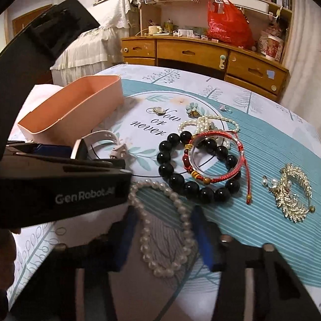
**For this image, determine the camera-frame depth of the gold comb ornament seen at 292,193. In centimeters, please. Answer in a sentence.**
Measured from the camera, the gold comb ornament seen at 292,193 is 12.9 cm away.

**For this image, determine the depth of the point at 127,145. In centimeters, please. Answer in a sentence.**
Measured from the camera, the point at 127,145 is 18.1 cm away.

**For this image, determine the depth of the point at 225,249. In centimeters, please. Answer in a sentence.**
Measured from the camera, the point at 225,249 is 6.6 cm away.

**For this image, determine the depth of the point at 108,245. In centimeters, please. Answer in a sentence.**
Measured from the camera, the point at 108,245 is 7.1 cm away.

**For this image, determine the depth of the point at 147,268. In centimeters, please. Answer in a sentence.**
Measured from the camera, the point at 147,268 is 9.6 cm away.

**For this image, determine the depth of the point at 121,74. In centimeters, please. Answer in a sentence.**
Measured from the camera, the point at 121,74 is 37.1 cm away.

